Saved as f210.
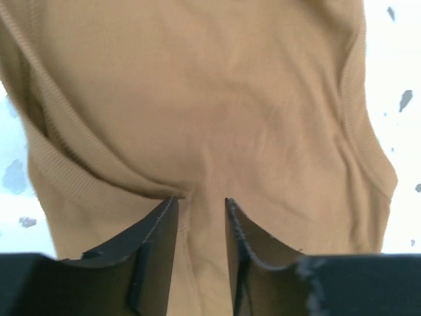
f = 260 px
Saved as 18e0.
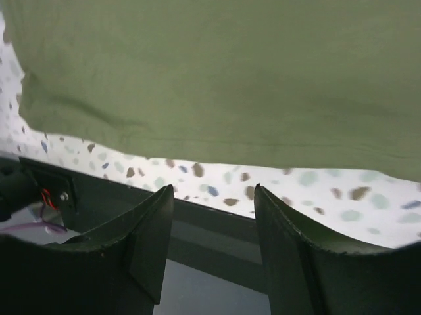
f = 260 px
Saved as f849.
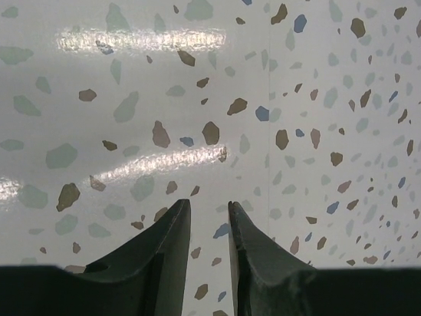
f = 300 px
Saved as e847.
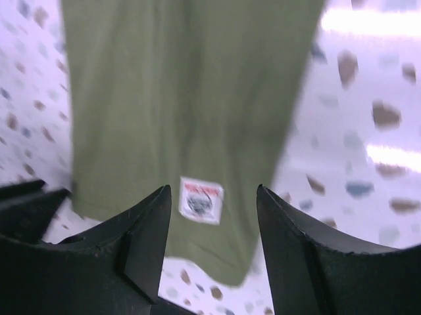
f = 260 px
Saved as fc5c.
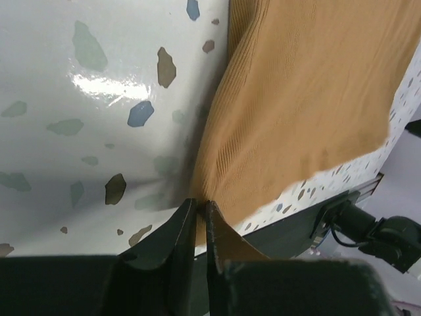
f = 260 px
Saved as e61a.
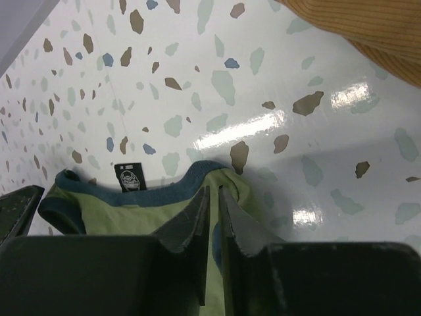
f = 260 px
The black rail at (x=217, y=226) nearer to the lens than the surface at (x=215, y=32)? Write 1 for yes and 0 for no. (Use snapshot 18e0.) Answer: 0
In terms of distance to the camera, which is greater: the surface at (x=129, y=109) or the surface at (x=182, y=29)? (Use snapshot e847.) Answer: The surface at (x=129, y=109).
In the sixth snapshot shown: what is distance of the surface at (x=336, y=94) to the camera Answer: Approximately 142 millimeters.
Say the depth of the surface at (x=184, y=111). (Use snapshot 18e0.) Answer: Approximately 296 millimeters.
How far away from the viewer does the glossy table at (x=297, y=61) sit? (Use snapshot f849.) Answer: Approximately 253 millimeters.
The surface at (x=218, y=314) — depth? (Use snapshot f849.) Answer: Approximately 288 millimeters.
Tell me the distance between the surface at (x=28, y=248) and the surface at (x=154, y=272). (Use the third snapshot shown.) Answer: Approximately 167 millimeters.
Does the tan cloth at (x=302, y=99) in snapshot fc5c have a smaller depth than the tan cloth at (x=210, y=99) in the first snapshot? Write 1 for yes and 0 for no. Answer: 0
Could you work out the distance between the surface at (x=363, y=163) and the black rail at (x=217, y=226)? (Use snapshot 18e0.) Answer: Approximately 188 millimeters.
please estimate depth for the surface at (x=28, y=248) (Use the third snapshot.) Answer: Approximately 201 millimeters.
